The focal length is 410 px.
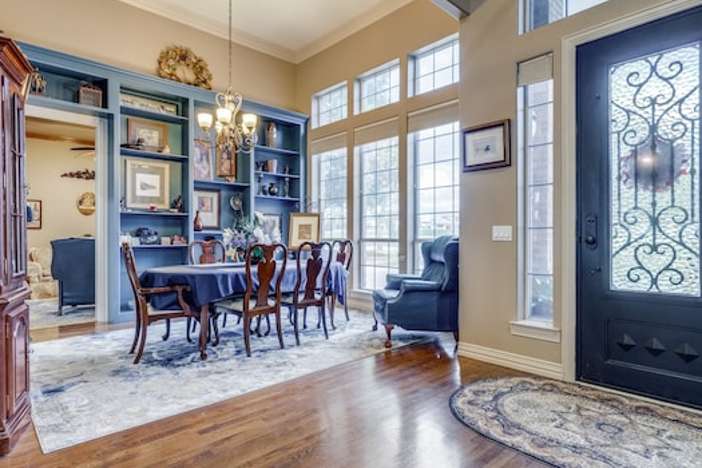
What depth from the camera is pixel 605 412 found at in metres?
2.41

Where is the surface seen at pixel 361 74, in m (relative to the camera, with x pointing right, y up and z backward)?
(0.16, 2.26, -5.92)

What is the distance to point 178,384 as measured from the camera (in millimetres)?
2944

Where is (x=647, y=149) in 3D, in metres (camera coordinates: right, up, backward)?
(1.91, 0.54, -2.62)

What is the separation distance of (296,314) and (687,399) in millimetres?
2999

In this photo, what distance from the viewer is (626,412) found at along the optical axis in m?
2.41

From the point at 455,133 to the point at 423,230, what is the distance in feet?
4.03

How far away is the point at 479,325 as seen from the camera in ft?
11.6

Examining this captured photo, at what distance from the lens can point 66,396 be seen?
275 centimetres

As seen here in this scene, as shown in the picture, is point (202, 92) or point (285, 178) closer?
point (202, 92)

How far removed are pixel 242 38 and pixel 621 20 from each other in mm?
5198

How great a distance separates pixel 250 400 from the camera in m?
2.68

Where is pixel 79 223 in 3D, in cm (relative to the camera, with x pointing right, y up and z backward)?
(-581, 21, -906)

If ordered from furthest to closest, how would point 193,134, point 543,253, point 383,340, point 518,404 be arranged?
point 193,134 → point 383,340 → point 543,253 → point 518,404

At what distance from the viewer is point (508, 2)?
10.9 feet

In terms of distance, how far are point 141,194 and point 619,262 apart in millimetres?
5301

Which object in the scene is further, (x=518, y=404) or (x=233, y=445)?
(x=518, y=404)

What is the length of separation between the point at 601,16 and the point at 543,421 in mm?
2690

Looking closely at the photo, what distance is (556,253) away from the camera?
3.02 meters

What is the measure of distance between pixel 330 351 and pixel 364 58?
412 centimetres

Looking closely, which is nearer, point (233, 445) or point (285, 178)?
point (233, 445)

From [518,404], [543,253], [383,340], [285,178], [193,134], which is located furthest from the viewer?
[285,178]

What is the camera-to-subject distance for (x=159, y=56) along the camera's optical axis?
18.3ft
